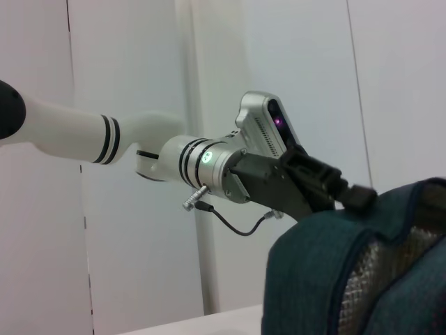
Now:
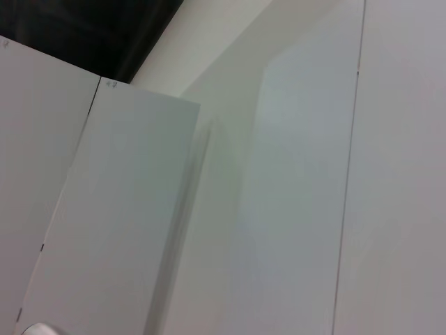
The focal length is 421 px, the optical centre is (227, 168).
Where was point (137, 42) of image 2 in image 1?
out of view
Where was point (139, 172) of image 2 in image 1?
[142, 60]
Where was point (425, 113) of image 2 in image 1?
out of view
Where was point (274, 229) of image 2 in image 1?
[289, 66]
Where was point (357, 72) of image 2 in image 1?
out of view
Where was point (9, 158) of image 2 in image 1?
[19, 83]
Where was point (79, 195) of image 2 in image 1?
[96, 98]
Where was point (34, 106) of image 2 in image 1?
[21, 25]
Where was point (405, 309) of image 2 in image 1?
[420, 83]
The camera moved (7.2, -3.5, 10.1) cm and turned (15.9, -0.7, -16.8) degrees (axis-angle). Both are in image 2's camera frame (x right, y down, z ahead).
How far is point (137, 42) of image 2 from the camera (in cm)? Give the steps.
Match in image 1: out of view, so can't triangulate
Depth by eye ~ 263.2 cm
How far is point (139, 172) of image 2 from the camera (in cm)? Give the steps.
Match in image 1: (142, 60)
Lens distortion: small
Corrected for the turn = (142, 60) rotated by (-15.9, 0.7, 16.8) degrees = (167, 159)
Disparity in x = 167 - 139 = 28 px
Pixels from centre = 167 - 227 = -60 px
Depth = (focal length * move right - pixels from centre * move ahead) / disparity = (421 * 7.2 - (-60) * 10.1) / 28 = (3031.2 - (-606)) / 28 = 3637.2 / 28 = 129.9 cm
